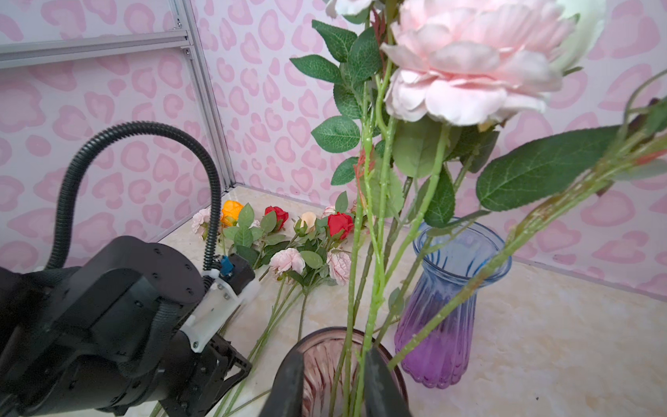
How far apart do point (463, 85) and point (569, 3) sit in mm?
119

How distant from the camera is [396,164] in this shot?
0.18 metres

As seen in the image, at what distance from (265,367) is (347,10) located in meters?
0.44

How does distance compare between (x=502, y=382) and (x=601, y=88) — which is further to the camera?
(x=601, y=88)

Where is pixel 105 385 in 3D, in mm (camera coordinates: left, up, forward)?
(162, -118, 185)

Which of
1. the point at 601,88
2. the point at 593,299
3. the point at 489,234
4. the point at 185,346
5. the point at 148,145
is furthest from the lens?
the point at 148,145

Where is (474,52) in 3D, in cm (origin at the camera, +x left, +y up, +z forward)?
(-5.2, 5.4, 9.9)

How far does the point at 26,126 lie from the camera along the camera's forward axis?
1.579ft

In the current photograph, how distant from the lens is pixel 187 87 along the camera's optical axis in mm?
733

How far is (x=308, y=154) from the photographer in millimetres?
729

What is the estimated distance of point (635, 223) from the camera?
47.6 cm

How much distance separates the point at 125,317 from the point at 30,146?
1.842 ft

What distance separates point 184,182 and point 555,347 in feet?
3.02

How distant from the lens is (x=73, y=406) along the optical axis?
174mm

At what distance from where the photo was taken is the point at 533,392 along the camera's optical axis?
37.2 cm

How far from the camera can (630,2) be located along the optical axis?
0.37 meters

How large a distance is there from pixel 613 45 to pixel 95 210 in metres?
1.00

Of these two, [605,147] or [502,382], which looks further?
[502,382]

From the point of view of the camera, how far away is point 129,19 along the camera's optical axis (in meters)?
0.58

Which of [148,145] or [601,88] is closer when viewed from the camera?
[601,88]

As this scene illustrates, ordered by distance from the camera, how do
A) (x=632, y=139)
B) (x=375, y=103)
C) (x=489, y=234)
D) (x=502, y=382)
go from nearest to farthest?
(x=632, y=139) → (x=375, y=103) → (x=489, y=234) → (x=502, y=382)

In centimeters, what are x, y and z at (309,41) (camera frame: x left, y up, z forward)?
(5.3, 34.1, 58.6)

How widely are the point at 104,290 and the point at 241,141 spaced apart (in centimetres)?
70.8
